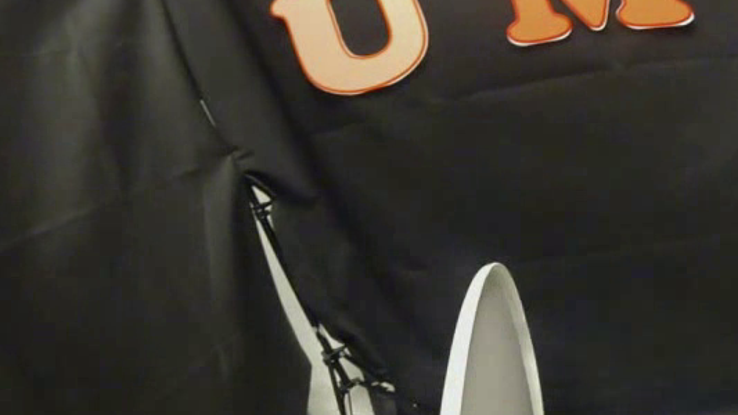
- the point at (575, 331) depth estimate: 0.991 m
- nearer of the point at (103, 393) and the point at (454, 115): the point at (103, 393)
- depth of the point at (375, 157): 1.079 m
- estimated depth of the point at (490, 201): 0.986 m
- depth reading for the point at (251, 241): 1.200 m
- the point at (490, 201) ↔ the point at (103, 393) distance: 0.919 m
- the point at (357, 105) / the point at (251, 241) distance: 0.499 m
